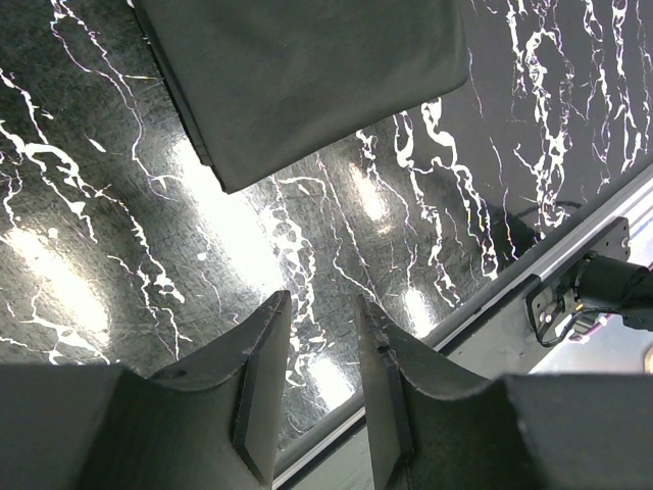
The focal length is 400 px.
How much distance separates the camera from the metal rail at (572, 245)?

The depth of the metal rail at (572, 245) is 49.8 centimetres.

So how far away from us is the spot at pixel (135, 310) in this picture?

The spot at pixel (135, 310) is at a depth of 27.1 centimetres.

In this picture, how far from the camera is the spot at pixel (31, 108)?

From the viewpoint of this photo, the spot at pixel (31, 108) is 22.0 centimetres away.

